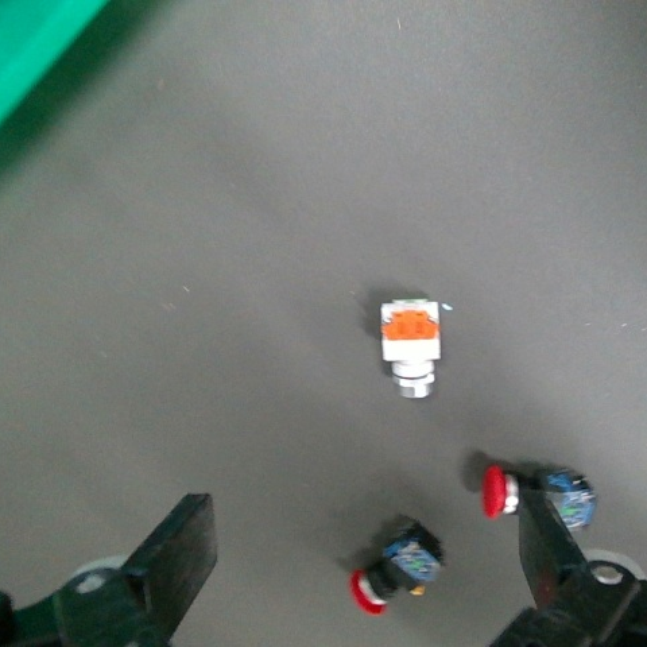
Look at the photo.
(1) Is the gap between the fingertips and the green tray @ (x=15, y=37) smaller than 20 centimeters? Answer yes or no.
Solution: No
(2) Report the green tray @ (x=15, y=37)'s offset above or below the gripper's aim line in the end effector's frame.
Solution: 22.5 centimeters up
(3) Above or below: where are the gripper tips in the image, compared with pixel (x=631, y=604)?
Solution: Above
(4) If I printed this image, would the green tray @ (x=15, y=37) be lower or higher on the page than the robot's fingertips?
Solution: Higher
